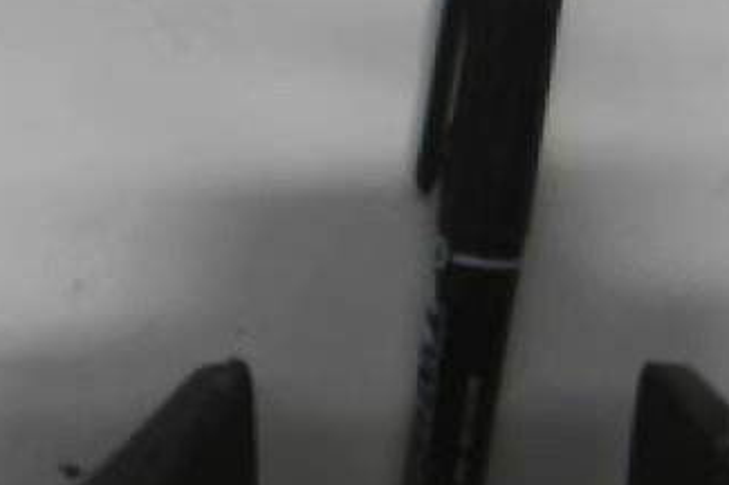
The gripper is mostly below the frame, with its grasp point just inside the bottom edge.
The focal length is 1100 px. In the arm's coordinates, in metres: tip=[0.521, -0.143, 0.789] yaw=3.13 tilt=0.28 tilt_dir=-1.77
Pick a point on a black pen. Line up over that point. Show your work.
Black pen: pixel (485, 259)
Where the gripper would land: (435, 429)
Error right in the picture: about 0.006 m
Error up in the picture: about 0.021 m
Picture right, in the arm's axes = (cos(yaw), sin(yaw)) = (cos(3.13), sin(3.13)) = (-1.000, 0.012)
Picture up, in the arm's axes = (-sin(yaw), cos(yaw)) = (-0.012, -1.000)
Move = error right * picture right + error up * picture up = 0.006 * (-1.000, 0.012) + 0.021 * (-0.012, -1.000) = (-0.006, -0.021) m
Target = tip + move = (0.521, -0.143) + (-0.006, -0.021) = (0.515, -0.164) m
Distance to move = sqrt((-0.006)^2 + (-0.021)^2) = 0.022 m
Lined up already (within 0.02 m)? 0.022 >= 0.02, so no
